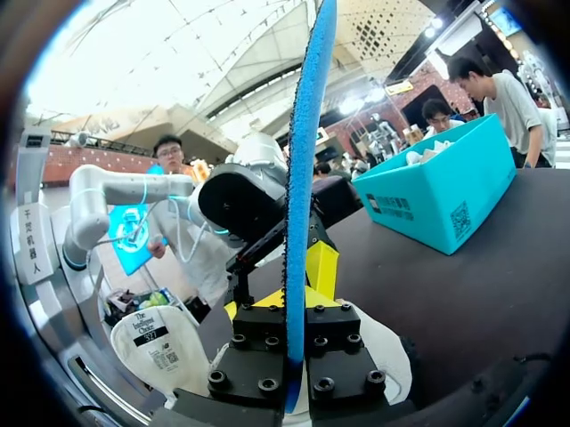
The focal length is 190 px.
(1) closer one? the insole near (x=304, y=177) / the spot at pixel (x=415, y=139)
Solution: The insole near (x=304, y=177).
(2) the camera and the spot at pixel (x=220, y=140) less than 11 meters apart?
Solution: Yes.
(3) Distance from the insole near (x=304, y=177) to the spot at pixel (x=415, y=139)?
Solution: 5.63 meters.
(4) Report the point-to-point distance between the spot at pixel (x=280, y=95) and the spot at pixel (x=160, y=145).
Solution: 6.19 meters.
